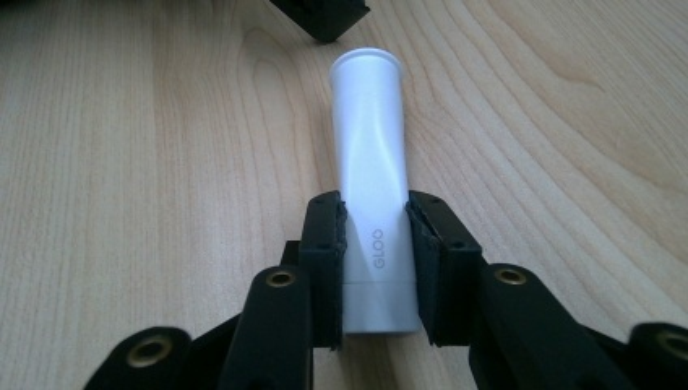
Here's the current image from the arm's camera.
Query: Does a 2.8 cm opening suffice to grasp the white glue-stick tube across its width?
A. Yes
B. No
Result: A
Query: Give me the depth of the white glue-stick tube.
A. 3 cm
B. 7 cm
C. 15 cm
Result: B
